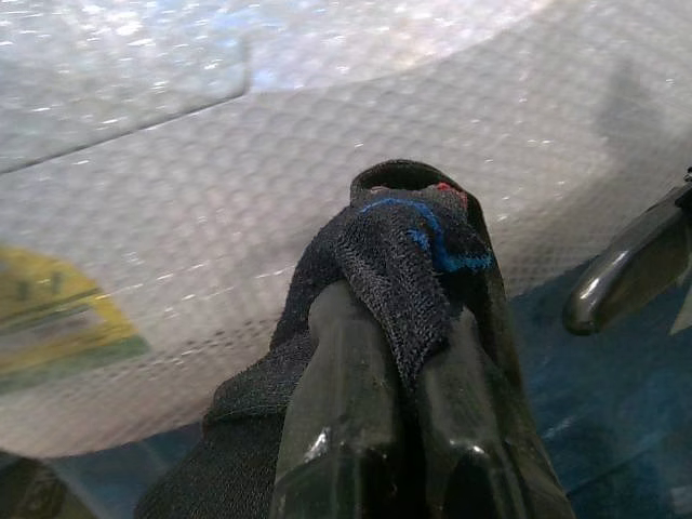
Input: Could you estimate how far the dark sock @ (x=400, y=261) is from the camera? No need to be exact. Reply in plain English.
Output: 8 centimetres or so.
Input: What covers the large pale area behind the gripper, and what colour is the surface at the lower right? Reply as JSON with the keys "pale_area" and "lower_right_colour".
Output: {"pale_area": "bubble wrap", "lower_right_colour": "blue"}
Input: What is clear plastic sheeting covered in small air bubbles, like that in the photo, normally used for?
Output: Protecting items from damage
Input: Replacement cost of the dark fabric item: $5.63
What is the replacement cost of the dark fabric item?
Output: $5.63
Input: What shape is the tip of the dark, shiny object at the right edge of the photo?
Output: Rounded
